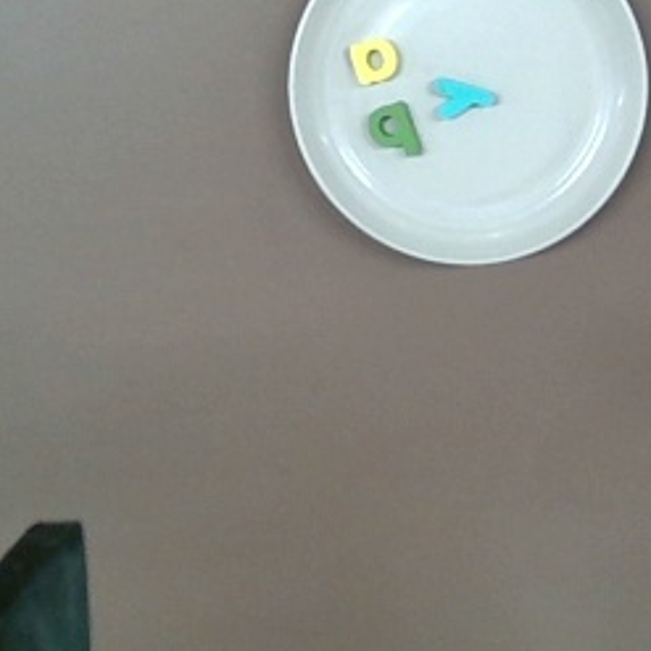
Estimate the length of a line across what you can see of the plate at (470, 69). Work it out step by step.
Real span ~ 19.7 cm
Edges: (291, 86), (647, 86)
Apparent span = 647 - 291 = 356 px
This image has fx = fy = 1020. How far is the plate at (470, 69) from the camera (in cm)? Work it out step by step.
Distance = focal length * real span / apparent span = 1020 * 19.7 / 356 = 56.4 cm
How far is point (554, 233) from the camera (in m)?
0.581
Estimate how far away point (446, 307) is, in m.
0.611
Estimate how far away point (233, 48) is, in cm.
58.9
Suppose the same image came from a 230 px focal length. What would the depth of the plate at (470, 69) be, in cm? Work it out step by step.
Distance = focal length * real span / apparent span = 230 * 19.7 / 356 = 12.7 cm
